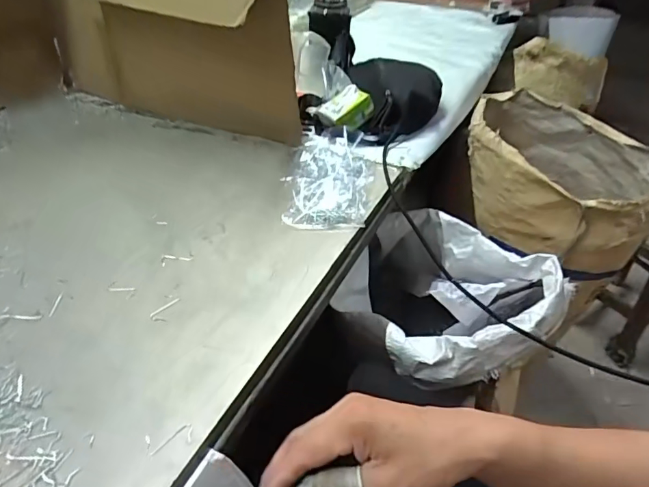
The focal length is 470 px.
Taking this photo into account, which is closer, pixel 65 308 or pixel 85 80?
pixel 65 308

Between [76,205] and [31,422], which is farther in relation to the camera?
[76,205]

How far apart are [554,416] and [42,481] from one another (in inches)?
54.76

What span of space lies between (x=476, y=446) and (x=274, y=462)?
13.2 centimetres

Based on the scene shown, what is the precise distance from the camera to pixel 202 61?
28.02 inches

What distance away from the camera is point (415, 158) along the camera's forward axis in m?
0.707

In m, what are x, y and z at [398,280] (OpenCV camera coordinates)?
(0.164, 0.081, 1.040)

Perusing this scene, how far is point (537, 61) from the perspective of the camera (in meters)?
1.536

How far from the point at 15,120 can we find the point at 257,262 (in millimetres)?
596

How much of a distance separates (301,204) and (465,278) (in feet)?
1.031

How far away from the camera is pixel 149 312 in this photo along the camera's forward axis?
0.451m

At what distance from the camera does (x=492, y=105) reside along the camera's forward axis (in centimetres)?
107.8

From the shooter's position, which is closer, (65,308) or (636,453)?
(636,453)

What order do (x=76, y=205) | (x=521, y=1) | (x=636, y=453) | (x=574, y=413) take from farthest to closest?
1. (x=521, y=1)
2. (x=574, y=413)
3. (x=76, y=205)
4. (x=636, y=453)

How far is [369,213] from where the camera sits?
58.4cm

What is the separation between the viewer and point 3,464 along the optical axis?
0.338m

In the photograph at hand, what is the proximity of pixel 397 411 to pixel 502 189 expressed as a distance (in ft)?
2.163

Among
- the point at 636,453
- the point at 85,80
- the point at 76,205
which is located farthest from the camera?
the point at 85,80

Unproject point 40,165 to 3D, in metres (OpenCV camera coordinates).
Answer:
(-0.409, -0.112, 0.681)

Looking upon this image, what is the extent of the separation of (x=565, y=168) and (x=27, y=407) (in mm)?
1074

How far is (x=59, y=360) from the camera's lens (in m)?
0.407

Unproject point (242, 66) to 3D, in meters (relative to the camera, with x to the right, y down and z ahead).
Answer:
(-0.118, -0.255, 0.679)

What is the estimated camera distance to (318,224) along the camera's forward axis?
1.842 feet
